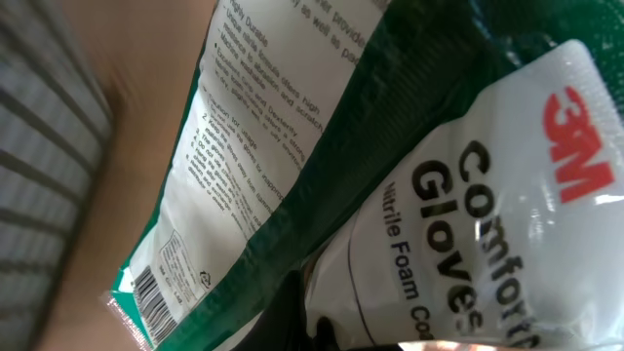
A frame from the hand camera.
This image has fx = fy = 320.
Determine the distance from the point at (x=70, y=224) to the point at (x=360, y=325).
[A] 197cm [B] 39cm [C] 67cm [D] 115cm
[B] 39cm
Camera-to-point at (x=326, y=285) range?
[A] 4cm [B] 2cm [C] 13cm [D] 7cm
[D] 7cm
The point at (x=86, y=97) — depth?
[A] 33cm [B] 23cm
[A] 33cm
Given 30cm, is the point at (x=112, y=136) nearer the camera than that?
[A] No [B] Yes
[A] No
